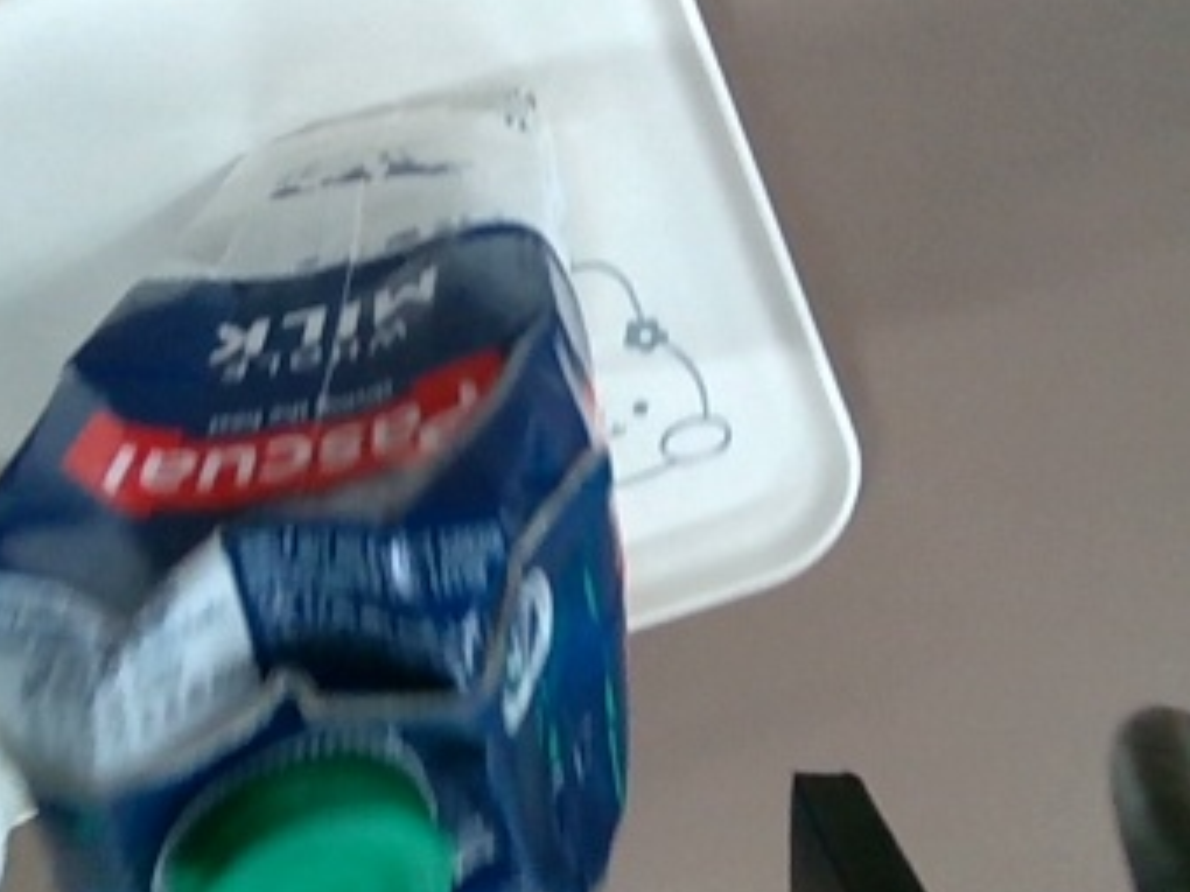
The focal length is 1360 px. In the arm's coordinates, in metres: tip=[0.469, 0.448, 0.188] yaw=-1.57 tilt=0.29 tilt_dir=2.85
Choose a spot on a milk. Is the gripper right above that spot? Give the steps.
Milk: at (316, 599)
Where the gripper would land: (391, 799)
Error right in the image ~ -0.005 m
Error up in the image ~ 0.038 m
Image right, in the arm's axes = (cos(yaw), sin(yaw)) = (cos(-1.57), sin(-1.57)) = (0.001, -1.000)
Image up, in the arm's axes = (-sin(yaw), cos(yaw)) = (1.000, 0.001)
Move = error right * image right + error up * image up = -0.005 * (0.001, -1.000) + 0.038 * (1.000, 0.001) = (0.038, 0.005) m
Target = tip + move = (0.469, 0.448) + (0.038, 0.005) = (0.507, 0.453) m
Length of the move = sqrt(0.038**2 + 0.005**2) = 0.038 m
Lined up (within 0.02 m)? 0.038 >= 0.02, so no
